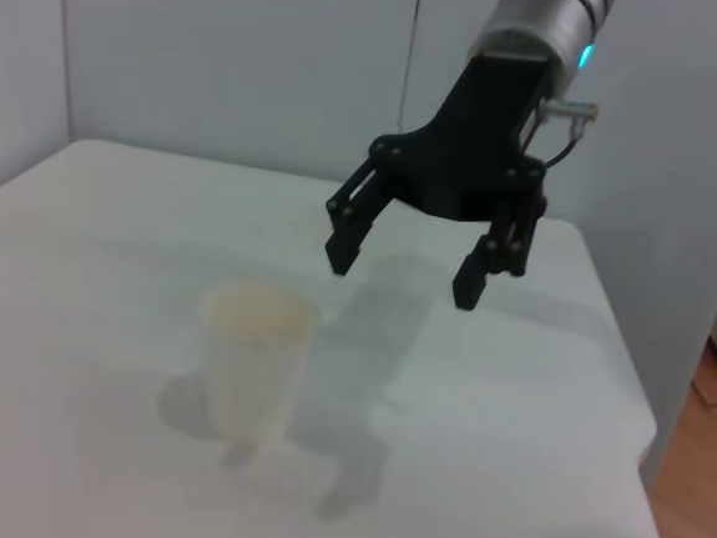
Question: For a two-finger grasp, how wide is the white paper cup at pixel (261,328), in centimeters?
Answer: The span of the white paper cup at pixel (261,328) from edge to edge is 5.8cm.

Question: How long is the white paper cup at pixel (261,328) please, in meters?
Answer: The longest side of the white paper cup at pixel (261,328) is approximately 0.097m.

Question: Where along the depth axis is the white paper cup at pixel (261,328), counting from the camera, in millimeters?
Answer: The z-distance from the camera to the white paper cup at pixel (261,328) is 470mm.

